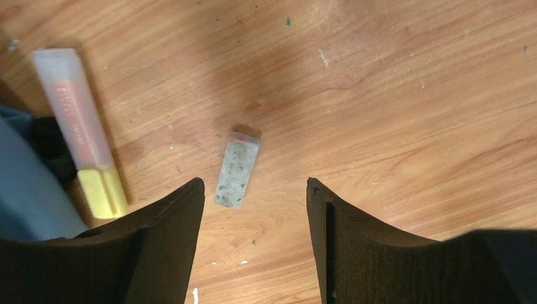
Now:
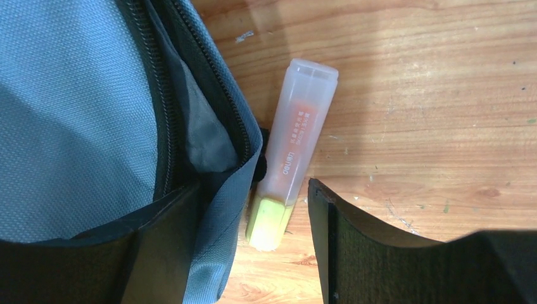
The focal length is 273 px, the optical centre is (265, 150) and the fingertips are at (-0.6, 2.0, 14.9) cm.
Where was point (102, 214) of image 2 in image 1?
out of view
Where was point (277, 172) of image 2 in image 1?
[75, 144]
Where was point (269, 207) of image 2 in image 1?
[87, 177]
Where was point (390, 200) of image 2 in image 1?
[195, 140]
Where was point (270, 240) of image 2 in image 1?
[106, 208]
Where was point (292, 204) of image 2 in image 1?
[111, 168]
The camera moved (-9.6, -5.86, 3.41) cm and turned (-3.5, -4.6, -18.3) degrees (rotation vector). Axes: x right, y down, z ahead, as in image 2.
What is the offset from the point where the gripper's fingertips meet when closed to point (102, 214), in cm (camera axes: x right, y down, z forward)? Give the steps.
In image 1: out of view, so can't triangulate
Depth by eye ≈ 13.0 cm
Right of the camera = (x − centre x) × depth ÷ focal length = (102 − 265) × 13.0 ÷ 273 = -7.8 cm
Down from the camera = (y − centre y) × depth ÷ focal length = (214 − 150) × 13.0 ÷ 273 = 3.0 cm
From the fingertips = (right, down, depth) − fingertips = (-7.8, 3.0, 13.0) − (-0.6, 2.0, 14.9) = (-7.2, 1.0, -1.9) cm
Would the fingertips close on that exact spot? no
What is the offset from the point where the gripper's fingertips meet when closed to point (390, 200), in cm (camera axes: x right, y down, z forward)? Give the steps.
In image 1: (195, 140)
Lens distortion: small
With the camera's turn undone = (195, 140) rotated by (3.5, 4.6, 18.3) degrees = (226, 106)
Shift in x = 226 − 390 = -164 px
Pixels from centre = 226 − 265 = -39 px
Depth = (focal length × move right − pixels from centre × move ahead) ÷ shift = (273 × (-9.6) − (-39) × 3.41) ÷ (-164) = (-2620.8 − (-132.99)) ÷ (-164) = -2487.81 ÷ (-164) = 15.2 cm
Right of the camera = (x − centre x) × depth ÷ focal length = (390 − 265) × 15.2 ÷ 273 = 7.0 cm
Down from the camera = (y − centre y) × depth ÷ focal length = (200 − 150) × 15.2 ÷ 273 = 2.8 cm
From the fingertips = (right, down, depth) − fingertips = (7.0, 2.8, 15.2) − (-0.6, 2.0, 14.9) = (7.6, 0.8, 0.3) cm
Would the fingertips close on that exact spot? no
